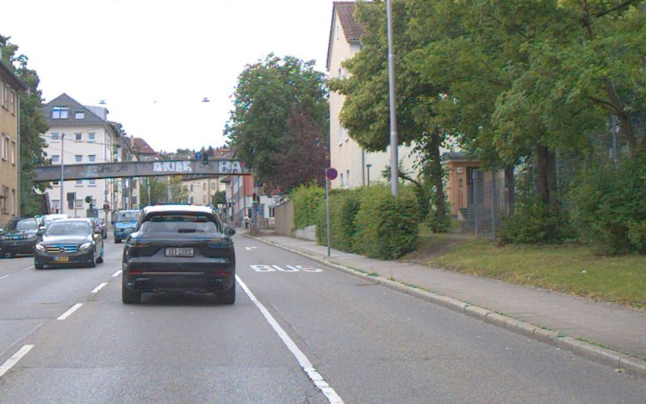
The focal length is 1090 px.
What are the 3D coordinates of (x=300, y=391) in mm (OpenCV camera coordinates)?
(-202, 1586, 9542)

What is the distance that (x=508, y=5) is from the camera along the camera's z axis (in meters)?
24.5

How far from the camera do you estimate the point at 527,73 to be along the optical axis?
2577cm

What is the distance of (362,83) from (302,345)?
107 ft

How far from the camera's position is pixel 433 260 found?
98.1 feet

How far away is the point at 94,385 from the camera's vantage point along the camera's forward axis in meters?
9.79

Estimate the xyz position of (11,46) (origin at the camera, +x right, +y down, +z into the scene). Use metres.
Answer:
(-20.84, -9.97, 71.49)

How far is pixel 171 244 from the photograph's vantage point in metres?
17.6

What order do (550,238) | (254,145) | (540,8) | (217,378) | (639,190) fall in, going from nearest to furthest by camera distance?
(217,378), (639,190), (540,8), (550,238), (254,145)

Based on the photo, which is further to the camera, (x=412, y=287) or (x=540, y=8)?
(x=540, y=8)

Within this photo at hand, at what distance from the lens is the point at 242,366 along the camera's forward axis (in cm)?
1126

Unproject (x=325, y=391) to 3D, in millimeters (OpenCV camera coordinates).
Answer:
(12, 1593, 9609)

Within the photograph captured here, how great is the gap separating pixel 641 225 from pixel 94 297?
11211 mm

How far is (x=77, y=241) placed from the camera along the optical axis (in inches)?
1291

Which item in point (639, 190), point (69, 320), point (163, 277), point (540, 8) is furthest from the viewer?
point (540, 8)

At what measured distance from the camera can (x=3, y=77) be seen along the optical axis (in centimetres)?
6033

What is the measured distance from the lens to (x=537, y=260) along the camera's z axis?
81.0 feet

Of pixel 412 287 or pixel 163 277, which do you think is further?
pixel 412 287

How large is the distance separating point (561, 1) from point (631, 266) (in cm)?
931

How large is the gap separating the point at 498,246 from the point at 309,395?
2227 cm

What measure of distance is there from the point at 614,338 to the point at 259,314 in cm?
610

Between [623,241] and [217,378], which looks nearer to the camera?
[217,378]

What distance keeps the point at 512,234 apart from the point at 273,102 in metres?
45.1
